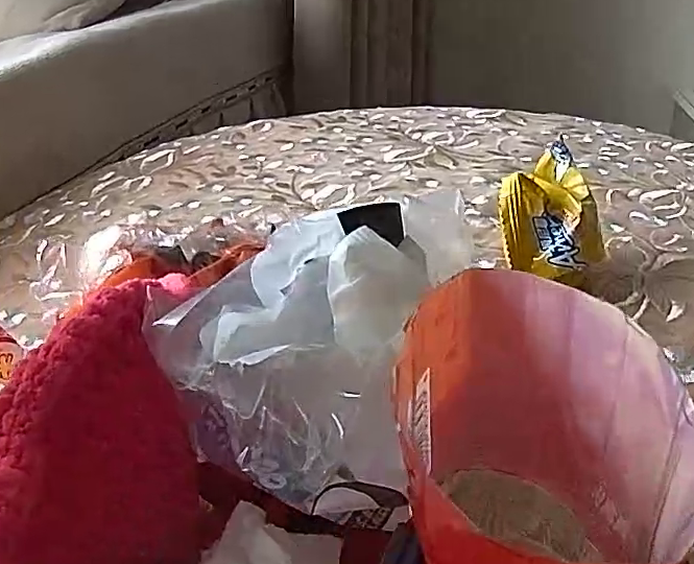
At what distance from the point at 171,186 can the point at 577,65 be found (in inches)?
44.55

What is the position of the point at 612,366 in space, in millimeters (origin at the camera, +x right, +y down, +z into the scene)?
(45, 14, 102)

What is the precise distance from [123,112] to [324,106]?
42.2cm

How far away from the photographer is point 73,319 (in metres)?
0.156

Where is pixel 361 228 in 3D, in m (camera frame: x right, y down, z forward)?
(0.004, -0.014, 0.169)

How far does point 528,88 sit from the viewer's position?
1.381 metres

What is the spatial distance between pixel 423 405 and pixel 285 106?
99.0 cm

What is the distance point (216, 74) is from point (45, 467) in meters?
0.801

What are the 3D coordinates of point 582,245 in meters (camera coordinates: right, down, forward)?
(0.103, -0.017, 0.272)

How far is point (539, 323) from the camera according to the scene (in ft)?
0.373

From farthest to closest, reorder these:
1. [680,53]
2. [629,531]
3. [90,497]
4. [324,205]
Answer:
[680,53]
[324,205]
[90,497]
[629,531]

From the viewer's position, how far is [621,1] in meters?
1.232

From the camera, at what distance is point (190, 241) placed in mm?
263

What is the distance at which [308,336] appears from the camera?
6.24 inches

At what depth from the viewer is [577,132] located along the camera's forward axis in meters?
0.551

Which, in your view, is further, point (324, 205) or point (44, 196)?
point (44, 196)

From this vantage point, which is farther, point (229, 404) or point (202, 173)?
point (202, 173)

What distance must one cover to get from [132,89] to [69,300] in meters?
0.410

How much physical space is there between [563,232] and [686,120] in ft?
3.641

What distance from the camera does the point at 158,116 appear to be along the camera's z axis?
72.4 cm

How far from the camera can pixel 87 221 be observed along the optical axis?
439 millimetres

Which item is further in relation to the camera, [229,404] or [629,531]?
[229,404]

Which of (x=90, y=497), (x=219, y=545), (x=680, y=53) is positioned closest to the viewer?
(x=90, y=497)
